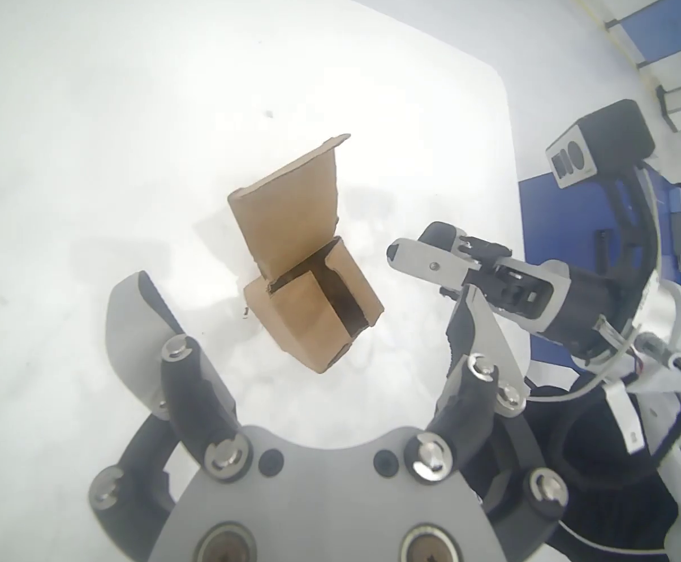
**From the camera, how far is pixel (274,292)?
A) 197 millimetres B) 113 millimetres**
A

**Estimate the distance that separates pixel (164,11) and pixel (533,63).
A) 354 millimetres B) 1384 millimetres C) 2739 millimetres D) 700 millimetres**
C

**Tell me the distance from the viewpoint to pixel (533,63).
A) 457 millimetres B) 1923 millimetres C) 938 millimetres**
B

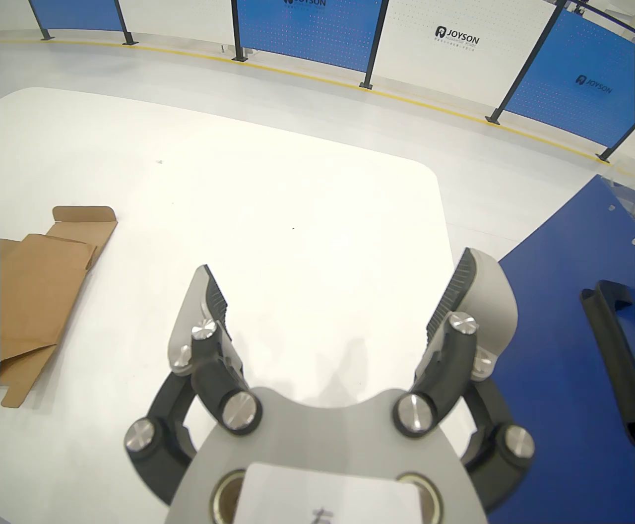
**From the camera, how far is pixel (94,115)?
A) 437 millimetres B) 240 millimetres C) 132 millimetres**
A

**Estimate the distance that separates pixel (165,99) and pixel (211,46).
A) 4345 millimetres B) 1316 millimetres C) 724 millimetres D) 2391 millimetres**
B

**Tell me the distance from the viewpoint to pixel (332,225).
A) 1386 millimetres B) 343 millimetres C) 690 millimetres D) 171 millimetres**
B

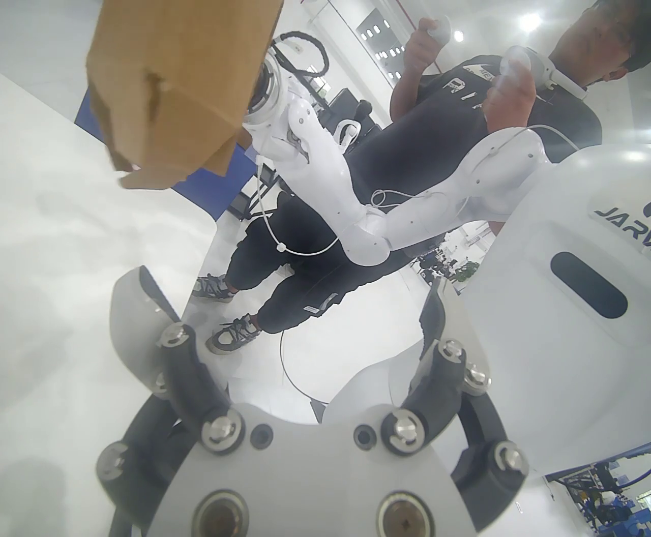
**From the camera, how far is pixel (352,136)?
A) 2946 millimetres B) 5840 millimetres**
A

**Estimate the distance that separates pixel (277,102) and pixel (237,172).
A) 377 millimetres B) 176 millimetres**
A

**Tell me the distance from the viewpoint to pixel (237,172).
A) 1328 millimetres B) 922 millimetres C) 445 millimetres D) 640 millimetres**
D

